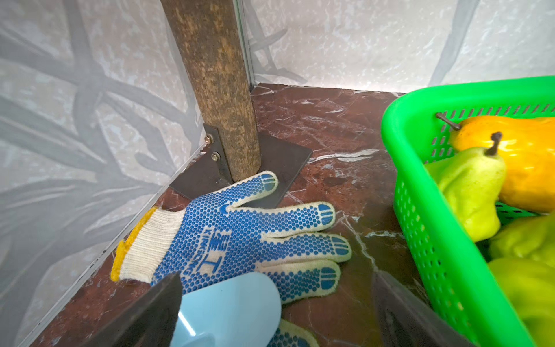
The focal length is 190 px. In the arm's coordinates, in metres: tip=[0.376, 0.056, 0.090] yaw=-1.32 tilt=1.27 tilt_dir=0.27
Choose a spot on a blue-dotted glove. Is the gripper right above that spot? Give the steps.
Blue-dotted glove: at (240, 240)
Going straight down, the gripper lands at: (283, 313)
Error right in the picture ≈ -0.042 m
Error up in the picture ≈ 0.061 m
Picture right, in the arm's axes = (cos(yaw), sin(yaw)) = (cos(-1.32), sin(-1.32)) = (0.248, -0.969)
Picture up, in the arm's axes = (-sin(yaw), cos(yaw)) = (0.969, 0.248)
Move = error right * picture right + error up * picture up = -0.042 * (0.248, -0.969) + 0.061 * (0.969, 0.248) = (0.049, 0.056) m
New position = tip + move = (0.376, 0.056) + (0.049, 0.056) = (0.425, 0.112) m
Length of the move = sqrt(0.049^2 + 0.056^2) = 0.074 m
Lined up (within 0.02 m)? 0.074 >= 0.02, so no
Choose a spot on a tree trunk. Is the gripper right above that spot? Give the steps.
Tree trunk: at (216, 90)
Going straight down, the gripper lands at: (283, 313)
Error right in the picture ≈ -0.049 m
Error up in the picture ≈ 0.132 m
Picture right, in the arm's axes = (cos(yaw), sin(yaw)) = (cos(-1.32), sin(-1.32)) = (0.248, -0.969)
Picture up, in the arm's axes = (-sin(yaw), cos(yaw)) = (0.969, 0.248)
Move = error right * picture right + error up * picture up = -0.049 * (0.248, -0.969) + 0.132 * (0.969, 0.248) = (0.116, 0.080) m
New position = tip + move = (0.376, 0.056) + (0.116, 0.080) = (0.492, 0.136) m
Length of the move = sqrt(0.116^2 + 0.080^2) = 0.141 m
Lined up (within 0.02 m)? 0.141 >= 0.02, so no
